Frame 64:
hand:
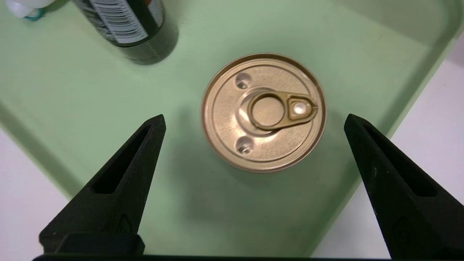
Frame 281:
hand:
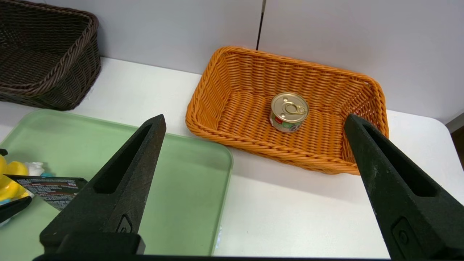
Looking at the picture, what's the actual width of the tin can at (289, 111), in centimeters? 6.5 centimetres
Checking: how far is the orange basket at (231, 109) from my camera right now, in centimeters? 45.0 centimetres
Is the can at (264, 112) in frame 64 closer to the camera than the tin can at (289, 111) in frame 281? yes
